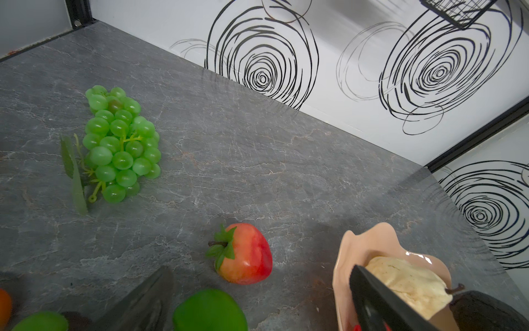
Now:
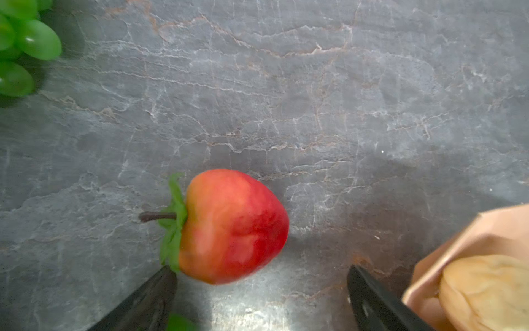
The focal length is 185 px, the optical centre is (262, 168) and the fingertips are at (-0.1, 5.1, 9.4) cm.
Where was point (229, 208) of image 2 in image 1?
[250, 237]
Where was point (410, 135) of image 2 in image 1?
[324, 210]
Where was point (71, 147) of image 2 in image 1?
[152, 221]
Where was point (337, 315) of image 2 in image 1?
[313, 320]
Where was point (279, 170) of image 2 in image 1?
[262, 230]
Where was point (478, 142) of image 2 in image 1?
[358, 212]
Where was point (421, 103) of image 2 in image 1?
[324, 195]
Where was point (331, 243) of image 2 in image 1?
[298, 271]
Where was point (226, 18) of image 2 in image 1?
[228, 160]
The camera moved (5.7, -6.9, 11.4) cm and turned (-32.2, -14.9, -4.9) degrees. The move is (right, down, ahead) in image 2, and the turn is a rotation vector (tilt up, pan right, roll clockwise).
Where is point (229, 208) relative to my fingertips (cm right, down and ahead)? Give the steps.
In image 1: (250, 237)
Lens distortion: small, but non-square pixels can throw off triangulation
Depth by eye ≈ 9.0 cm
Right of the camera ≈ -1.6 cm
Down from the camera ≈ 1.8 cm
From the fingertips = (right, down, depth) - fingertips = (-1.6, 1.8, 9.0) - (-0.1, 5.1, 9.4) = (-1.5, -3.3, -0.4) cm
Between the fingers? no
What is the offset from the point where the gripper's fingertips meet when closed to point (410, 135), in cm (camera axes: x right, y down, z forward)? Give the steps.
In image 1: (324, 210)
Lens distortion: small, but non-square pixels can throw off triangulation
Depth by eye ≈ 18.0 cm
Right of the camera ≈ 14.4 cm
Down from the camera ≈ -3.0 cm
From the fingertips = (right, down, depth) - fingertips = (14.4, -3.0, 18.0) - (-0.1, 5.1, 9.4) = (14.5, -8.1, 8.6) cm
Between the fingers? no
